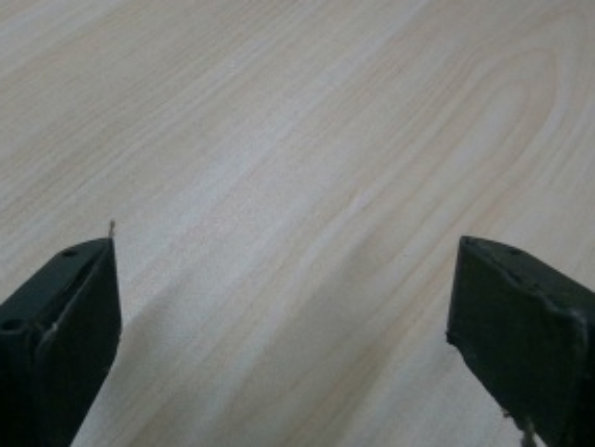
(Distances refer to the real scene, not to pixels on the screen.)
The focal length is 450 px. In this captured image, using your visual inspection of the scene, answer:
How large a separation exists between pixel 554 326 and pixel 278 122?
102mm

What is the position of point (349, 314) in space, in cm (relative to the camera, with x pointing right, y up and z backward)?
(1.4, -2.4, -12.3)

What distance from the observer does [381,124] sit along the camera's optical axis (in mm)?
155

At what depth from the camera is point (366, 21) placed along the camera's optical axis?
0.177 metres

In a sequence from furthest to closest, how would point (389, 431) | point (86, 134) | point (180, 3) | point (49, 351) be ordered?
point (180, 3) → point (86, 134) → point (389, 431) → point (49, 351)

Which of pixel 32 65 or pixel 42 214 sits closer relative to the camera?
pixel 42 214

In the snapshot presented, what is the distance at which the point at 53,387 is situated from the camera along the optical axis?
6.1 cm

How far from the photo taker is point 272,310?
0.120 m

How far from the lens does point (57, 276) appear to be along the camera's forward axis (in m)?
0.071

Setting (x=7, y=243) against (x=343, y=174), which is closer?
(x=7, y=243)

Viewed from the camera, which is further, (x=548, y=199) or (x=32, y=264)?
(x=548, y=199)

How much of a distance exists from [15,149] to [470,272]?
0.127 m

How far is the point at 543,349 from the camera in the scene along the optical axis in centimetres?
7.2

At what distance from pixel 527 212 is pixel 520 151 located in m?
0.024

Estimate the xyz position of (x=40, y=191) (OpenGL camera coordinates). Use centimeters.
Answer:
(-7.4, 0.9, -12.3)

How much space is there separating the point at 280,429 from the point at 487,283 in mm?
58

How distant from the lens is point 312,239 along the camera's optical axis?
0.431ft

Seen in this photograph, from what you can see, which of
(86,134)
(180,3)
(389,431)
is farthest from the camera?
(180,3)

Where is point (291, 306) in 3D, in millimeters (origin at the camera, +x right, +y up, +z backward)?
(-2, -22, -121)

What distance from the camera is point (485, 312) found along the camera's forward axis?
86mm

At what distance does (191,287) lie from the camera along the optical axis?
0.119 m

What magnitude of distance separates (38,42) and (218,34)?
6.2 centimetres
